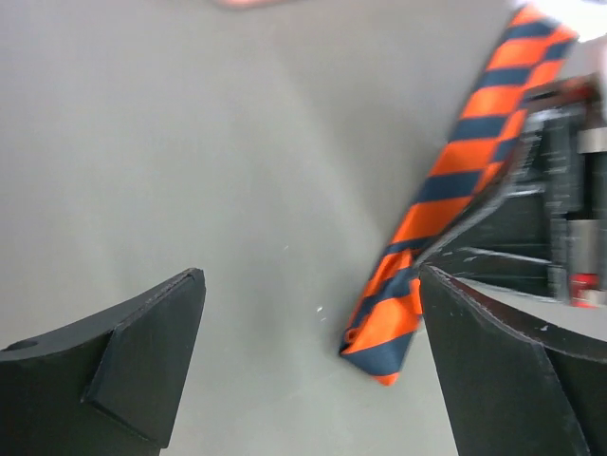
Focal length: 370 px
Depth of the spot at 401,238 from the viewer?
roughly 0.253 meters
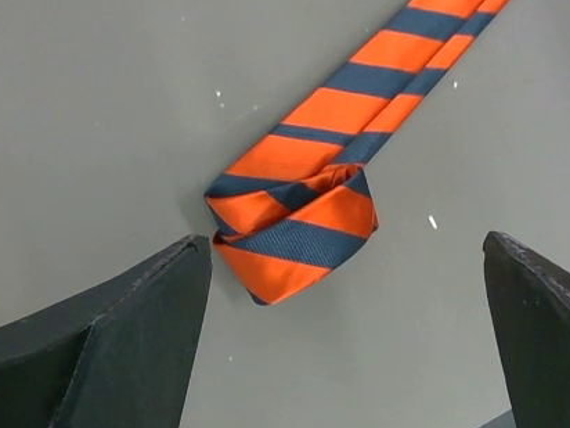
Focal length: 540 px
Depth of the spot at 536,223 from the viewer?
roughly 0.331 meters
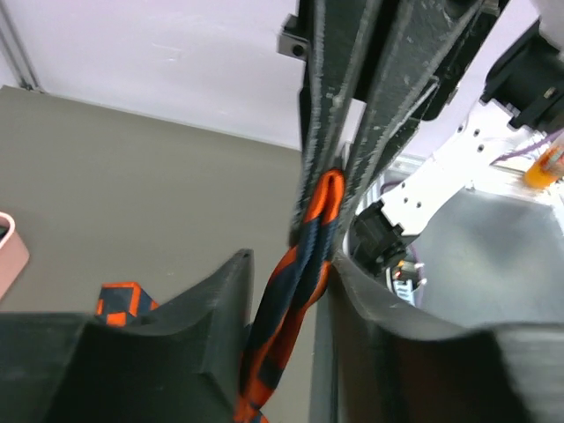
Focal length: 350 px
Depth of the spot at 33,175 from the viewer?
roughly 0.606 meters
